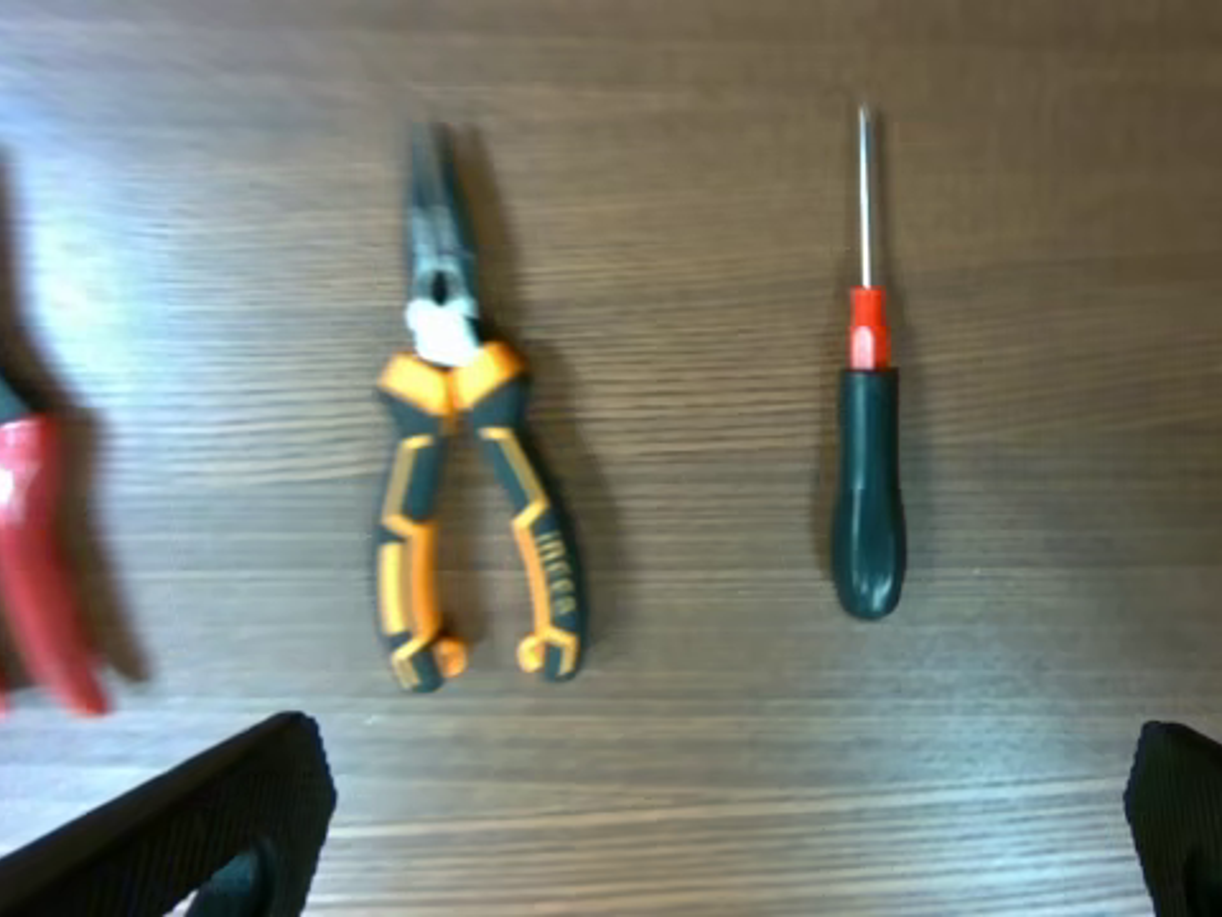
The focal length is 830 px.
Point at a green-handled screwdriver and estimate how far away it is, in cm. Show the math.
Position in the image: (871, 536)
Edge pixels: (868, 108), (868, 617)
Size in pixels = 617 - 108 = 509 px
Actual size ≈ 15.0 cm
Distance from the camera = focal length * actual size / size in pixels = 830 * 15.0 / 509 = 24.5 cm
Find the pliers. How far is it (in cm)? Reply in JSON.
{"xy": [459, 378], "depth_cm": 23.2}
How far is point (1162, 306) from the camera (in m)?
0.25
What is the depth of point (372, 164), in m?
0.24
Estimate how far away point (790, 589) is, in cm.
26.7
